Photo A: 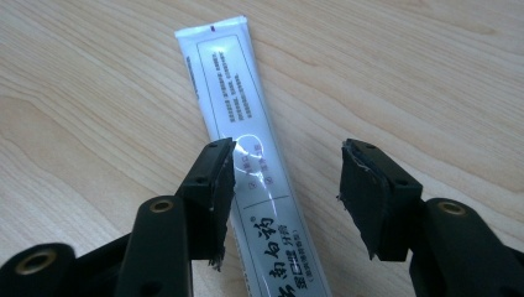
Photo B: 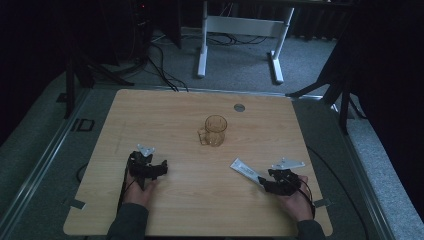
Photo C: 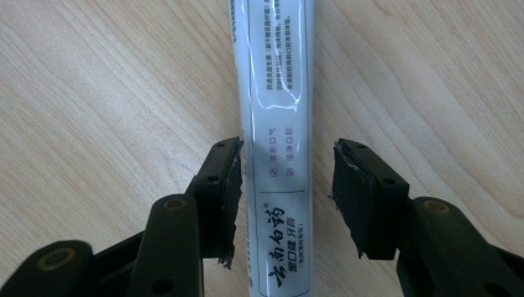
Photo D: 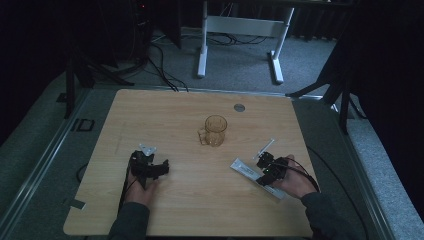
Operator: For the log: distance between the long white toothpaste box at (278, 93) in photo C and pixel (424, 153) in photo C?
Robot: approximately 3.4in
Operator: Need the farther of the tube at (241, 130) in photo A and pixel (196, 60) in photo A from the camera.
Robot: pixel (196, 60) in photo A
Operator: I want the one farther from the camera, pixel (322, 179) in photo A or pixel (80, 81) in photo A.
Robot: pixel (80, 81) in photo A
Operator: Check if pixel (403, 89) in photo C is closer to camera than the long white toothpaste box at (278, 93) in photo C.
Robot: no
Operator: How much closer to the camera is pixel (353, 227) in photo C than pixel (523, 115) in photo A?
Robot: 2.9in
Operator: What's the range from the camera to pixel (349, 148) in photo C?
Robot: approximately 3.6in
